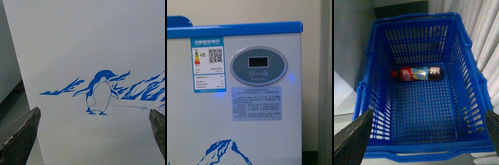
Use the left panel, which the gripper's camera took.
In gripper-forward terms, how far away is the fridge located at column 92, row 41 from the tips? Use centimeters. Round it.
17 centimeters
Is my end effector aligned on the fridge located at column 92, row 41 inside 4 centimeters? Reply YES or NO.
YES
